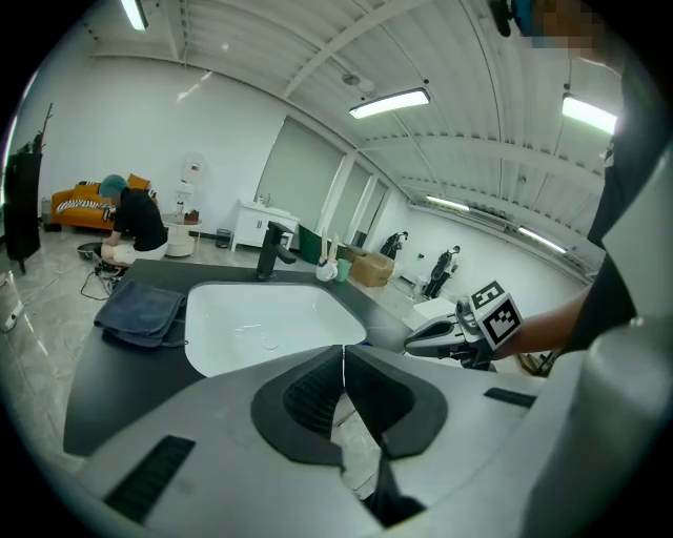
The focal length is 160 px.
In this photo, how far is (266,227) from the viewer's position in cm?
252.5

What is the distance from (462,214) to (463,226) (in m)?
0.325

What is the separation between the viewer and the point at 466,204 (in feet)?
10.578

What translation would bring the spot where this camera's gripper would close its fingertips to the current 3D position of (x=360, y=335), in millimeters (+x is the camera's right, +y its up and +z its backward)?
(52, -142, -322)

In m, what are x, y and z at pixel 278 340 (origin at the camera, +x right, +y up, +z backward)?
(-0.191, -0.230, -0.453)

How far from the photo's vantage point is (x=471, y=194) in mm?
2804

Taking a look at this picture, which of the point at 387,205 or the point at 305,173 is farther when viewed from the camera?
the point at 387,205

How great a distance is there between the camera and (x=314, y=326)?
21.18 inches

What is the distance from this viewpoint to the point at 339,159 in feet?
10.592

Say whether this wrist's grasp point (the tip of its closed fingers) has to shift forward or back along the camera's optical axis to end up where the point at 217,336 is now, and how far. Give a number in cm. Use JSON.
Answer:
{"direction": "forward", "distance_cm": 20.5}

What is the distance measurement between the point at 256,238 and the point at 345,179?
2395 mm

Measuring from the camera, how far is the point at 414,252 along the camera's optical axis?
4728 millimetres

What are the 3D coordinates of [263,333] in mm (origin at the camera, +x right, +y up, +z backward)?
(-235, -205, -445)

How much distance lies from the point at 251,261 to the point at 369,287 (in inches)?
90.72

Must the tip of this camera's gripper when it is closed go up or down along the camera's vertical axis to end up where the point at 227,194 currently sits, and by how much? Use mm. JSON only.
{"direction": "up", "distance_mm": 1289}

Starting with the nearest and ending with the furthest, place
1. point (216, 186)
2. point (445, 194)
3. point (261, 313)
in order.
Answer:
point (261, 313) < point (216, 186) < point (445, 194)

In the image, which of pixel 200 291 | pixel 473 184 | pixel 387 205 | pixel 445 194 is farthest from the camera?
pixel 387 205

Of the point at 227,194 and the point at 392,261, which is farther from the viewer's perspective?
the point at 392,261

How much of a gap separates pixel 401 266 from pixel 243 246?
440.5cm

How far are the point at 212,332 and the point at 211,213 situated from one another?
2.844 meters

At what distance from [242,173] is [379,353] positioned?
3160 mm

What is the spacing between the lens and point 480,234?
3366 mm

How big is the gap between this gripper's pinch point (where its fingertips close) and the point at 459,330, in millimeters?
225

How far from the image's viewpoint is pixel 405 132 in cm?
216.1

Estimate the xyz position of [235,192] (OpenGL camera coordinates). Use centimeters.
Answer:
(-178.1, 128.8, -228.4)

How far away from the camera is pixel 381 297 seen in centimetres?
297.6

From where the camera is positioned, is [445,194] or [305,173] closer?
[305,173]
